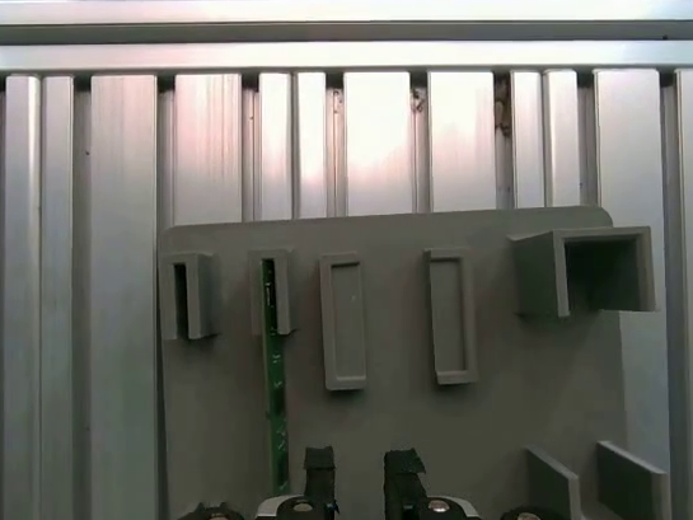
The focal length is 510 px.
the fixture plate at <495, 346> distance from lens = 0.226 meters
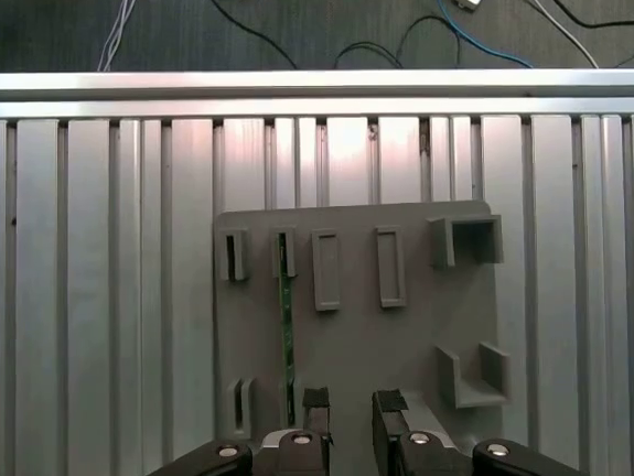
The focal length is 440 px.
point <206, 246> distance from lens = 0.334 meters
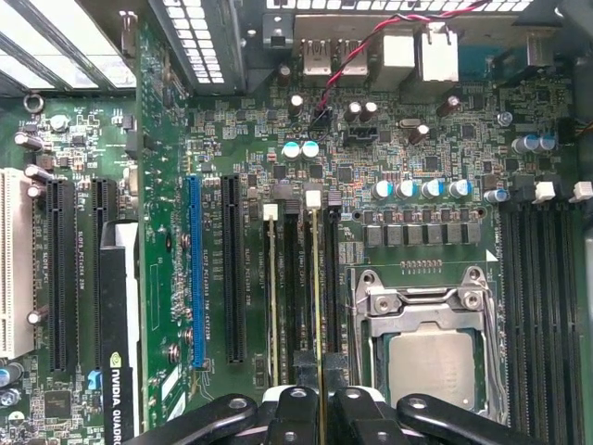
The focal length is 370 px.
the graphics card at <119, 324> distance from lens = 0.112 meters
